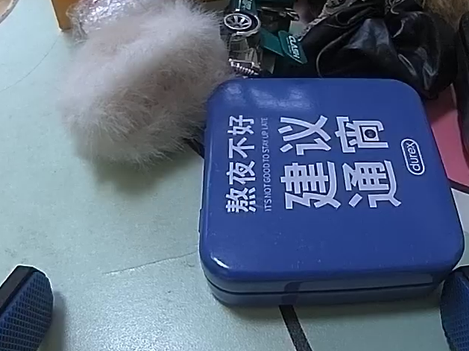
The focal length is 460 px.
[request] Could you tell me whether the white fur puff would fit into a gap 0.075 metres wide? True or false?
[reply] true
